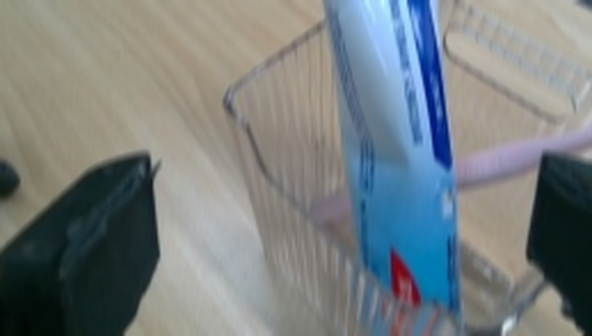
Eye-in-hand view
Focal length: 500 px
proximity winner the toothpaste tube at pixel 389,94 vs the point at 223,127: The toothpaste tube at pixel 389,94
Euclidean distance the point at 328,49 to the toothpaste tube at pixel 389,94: 4.1 centimeters
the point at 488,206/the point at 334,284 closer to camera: The point at 334,284
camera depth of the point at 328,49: 18.9 centimeters
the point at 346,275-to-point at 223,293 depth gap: 7.3 centimeters
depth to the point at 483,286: 23.4 centimeters
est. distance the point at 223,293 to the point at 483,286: 12.3 centimeters
